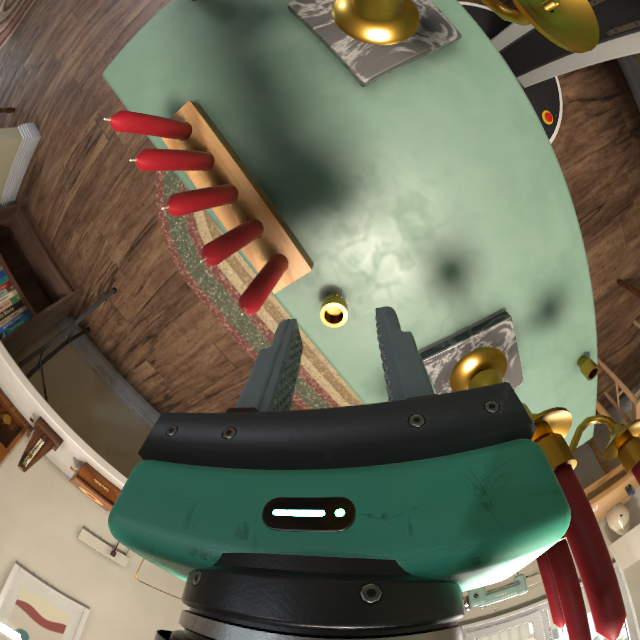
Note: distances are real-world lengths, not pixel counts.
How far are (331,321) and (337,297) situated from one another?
0.088 feet

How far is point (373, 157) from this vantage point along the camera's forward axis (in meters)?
0.262

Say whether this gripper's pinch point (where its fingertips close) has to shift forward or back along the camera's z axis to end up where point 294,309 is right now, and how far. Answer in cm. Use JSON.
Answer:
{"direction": "forward", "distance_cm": 18.6}

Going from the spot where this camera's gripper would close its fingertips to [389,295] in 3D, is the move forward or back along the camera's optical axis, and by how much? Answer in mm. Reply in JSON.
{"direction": "forward", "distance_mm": 167}

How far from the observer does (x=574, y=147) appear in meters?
0.763

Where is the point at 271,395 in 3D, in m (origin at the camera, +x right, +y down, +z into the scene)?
(-0.018, 0.029, 0.107)

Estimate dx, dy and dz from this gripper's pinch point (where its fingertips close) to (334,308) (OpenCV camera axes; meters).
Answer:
(0.006, -0.018, 0.163)

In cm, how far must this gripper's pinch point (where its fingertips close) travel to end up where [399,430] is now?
10.2

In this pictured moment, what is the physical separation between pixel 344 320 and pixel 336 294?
1.49 inches

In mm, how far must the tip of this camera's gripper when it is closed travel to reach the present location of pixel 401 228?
183

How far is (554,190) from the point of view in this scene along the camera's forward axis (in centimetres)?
24.7

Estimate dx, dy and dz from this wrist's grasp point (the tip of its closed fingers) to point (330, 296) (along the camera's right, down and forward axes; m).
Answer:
(0.001, -0.030, 0.153)

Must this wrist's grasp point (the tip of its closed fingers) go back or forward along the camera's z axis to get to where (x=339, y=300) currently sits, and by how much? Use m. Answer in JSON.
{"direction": "forward", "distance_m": 0.144}

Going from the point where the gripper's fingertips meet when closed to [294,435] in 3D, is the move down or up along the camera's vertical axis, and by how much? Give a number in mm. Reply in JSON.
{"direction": "down", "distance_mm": 25}

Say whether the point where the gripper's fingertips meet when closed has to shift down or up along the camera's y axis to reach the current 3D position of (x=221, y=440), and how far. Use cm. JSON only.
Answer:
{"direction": "down", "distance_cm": 2.8}

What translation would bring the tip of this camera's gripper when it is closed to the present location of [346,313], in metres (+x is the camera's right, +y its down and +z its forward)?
(0.018, -0.011, 0.140)

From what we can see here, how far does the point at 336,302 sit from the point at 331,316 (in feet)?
0.096

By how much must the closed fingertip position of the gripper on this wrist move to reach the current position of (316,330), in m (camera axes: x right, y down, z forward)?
(-0.015, 0.008, 0.197)

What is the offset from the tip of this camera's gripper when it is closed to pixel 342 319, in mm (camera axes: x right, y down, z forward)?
(14, -5, 144)

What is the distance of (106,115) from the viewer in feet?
2.802
